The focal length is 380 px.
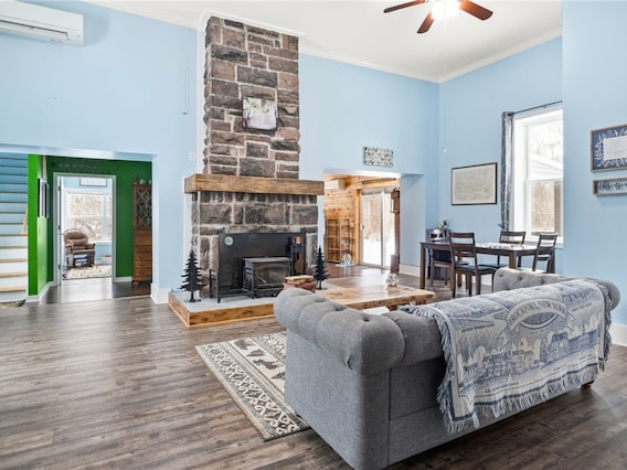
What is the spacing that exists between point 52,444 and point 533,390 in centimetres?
244

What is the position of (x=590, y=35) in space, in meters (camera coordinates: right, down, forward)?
(2.59, -1.87, 3.70)

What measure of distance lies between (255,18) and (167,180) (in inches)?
94.9

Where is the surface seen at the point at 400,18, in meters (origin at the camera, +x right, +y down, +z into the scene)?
(1.13, -2.84, 5.08)

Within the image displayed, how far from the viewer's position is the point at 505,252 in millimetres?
4725

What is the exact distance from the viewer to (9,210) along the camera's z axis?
6.05m

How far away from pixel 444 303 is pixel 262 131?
12.9 ft

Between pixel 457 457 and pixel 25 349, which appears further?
pixel 25 349

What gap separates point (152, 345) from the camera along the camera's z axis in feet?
11.0

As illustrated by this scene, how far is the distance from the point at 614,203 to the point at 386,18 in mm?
3459

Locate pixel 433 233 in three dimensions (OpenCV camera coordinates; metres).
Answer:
(2.11, -0.03, 6.88)

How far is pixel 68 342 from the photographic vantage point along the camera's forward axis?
133 inches

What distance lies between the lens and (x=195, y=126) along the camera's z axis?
5.14m

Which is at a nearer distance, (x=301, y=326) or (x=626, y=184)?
(x=301, y=326)

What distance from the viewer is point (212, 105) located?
4844 mm

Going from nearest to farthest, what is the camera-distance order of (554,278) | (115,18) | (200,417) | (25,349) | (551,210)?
(200,417)
(554,278)
(25,349)
(115,18)
(551,210)

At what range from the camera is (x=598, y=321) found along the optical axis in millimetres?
2377

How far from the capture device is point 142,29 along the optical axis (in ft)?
15.7

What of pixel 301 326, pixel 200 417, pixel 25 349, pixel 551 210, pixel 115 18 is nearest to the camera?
pixel 301 326

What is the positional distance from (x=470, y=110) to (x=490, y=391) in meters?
6.05

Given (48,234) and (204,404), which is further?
(48,234)

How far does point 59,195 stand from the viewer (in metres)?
6.60

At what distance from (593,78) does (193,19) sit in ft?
14.9
